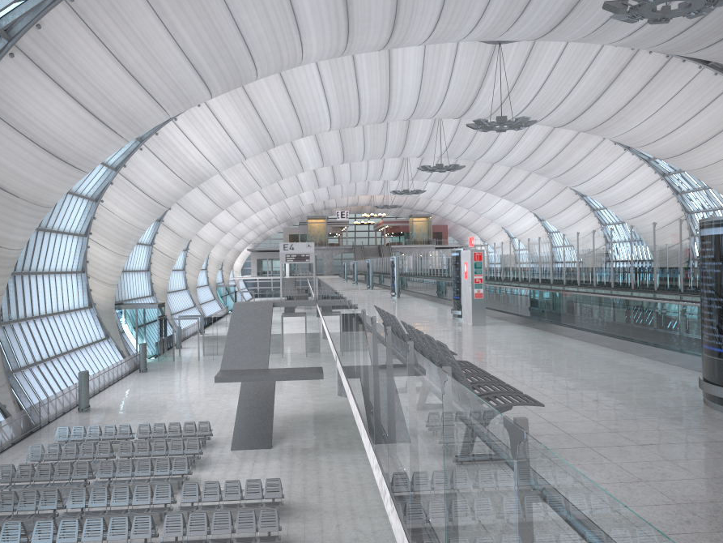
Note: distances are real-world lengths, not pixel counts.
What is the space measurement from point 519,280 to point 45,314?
26.3m

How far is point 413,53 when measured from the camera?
41.6 meters

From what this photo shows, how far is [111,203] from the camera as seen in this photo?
143 feet

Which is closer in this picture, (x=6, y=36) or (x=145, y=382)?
(x=6, y=36)

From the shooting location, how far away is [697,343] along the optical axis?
378 inches

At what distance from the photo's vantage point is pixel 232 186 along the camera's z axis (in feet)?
208

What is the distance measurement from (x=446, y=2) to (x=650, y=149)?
95.7ft

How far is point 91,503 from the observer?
61.0 feet

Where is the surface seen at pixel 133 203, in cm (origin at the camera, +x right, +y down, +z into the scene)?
(-1415, -421, 4479)

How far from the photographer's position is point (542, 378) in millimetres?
9170

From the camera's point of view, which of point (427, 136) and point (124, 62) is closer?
point (124, 62)

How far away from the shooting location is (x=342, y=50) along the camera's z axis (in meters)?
31.5

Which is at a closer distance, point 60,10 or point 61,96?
point 60,10

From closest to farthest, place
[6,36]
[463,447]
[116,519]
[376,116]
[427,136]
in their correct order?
[463,447], [116,519], [6,36], [376,116], [427,136]

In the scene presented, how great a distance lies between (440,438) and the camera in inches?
114

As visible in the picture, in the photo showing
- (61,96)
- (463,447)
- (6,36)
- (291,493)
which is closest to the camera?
(463,447)

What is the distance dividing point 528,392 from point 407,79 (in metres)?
37.9

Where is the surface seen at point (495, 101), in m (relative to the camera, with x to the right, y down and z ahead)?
(8.89, -11.22, 47.19)

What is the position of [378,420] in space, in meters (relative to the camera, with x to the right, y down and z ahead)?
(0.13, 1.11, 5.37)

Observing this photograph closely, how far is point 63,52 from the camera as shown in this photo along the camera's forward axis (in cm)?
2421

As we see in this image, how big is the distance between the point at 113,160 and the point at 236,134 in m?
7.65

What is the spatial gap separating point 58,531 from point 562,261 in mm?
13721

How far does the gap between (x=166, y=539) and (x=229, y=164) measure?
33.8m
